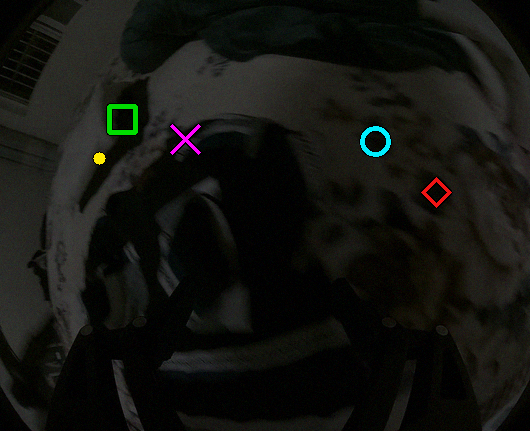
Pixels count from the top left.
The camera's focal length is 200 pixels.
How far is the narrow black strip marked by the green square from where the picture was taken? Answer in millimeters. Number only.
315
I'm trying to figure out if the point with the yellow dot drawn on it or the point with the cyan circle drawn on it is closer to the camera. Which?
point with the cyan circle drawn on it
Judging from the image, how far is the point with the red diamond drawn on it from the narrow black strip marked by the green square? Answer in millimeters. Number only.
542
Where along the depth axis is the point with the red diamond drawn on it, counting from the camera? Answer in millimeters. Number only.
164
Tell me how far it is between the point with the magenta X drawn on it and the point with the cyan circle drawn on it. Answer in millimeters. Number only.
252
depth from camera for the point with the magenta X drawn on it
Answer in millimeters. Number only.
265
